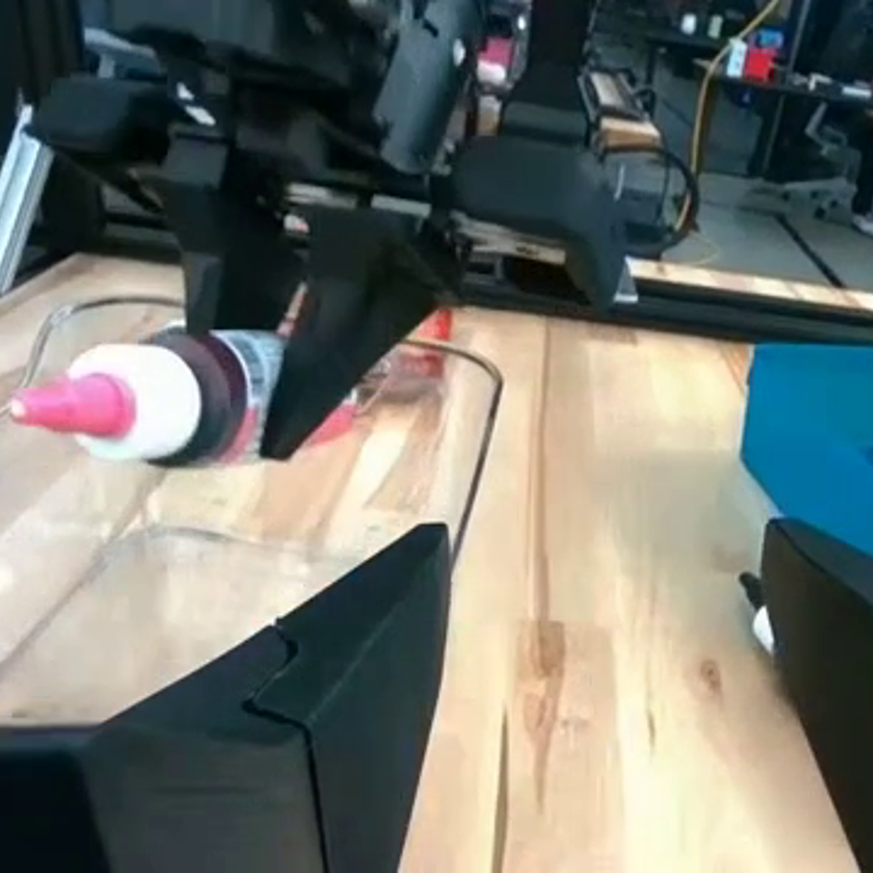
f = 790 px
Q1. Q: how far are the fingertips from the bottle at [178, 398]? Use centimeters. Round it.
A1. 12

